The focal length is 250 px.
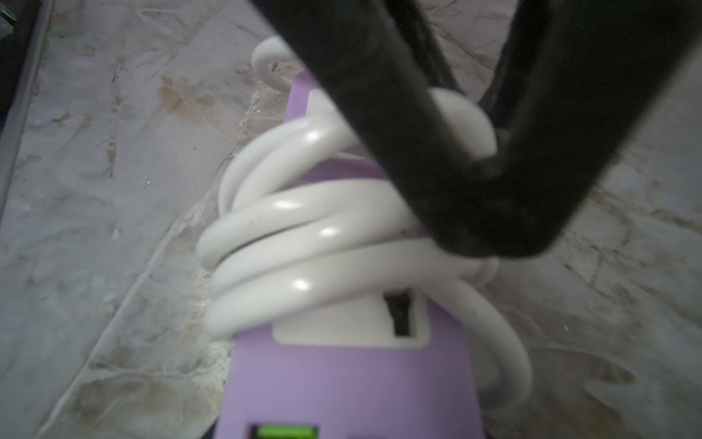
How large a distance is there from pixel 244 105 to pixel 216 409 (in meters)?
0.167

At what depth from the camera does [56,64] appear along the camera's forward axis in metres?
0.204

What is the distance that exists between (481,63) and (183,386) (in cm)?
26.2

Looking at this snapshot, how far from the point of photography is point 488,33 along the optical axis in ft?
0.679

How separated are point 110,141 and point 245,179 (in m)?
0.172

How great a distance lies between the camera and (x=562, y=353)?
4.09 inches

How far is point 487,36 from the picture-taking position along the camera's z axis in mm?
205

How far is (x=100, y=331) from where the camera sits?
0.113m

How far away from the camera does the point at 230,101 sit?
178 mm

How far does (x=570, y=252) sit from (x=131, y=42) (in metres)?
0.354

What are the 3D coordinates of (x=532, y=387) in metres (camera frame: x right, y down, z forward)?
(0.075, 0.064, 0.099)

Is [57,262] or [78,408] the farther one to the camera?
[57,262]

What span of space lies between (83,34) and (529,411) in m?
0.407

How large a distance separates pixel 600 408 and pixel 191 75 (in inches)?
11.68

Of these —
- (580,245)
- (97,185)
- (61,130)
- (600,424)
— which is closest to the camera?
(600,424)

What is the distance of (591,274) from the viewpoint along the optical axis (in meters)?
0.118

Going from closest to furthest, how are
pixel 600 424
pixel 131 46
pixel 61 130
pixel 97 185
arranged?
pixel 600 424 < pixel 97 185 < pixel 61 130 < pixel 131 46

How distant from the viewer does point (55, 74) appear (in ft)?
0.653

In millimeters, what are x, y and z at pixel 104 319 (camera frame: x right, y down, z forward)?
(-114, 44, 115)

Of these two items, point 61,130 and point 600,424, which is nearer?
point 600,424

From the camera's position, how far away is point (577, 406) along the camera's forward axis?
0.096 meters

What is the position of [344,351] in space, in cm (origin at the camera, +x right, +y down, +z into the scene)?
(0.0, 2.7, 5.3)
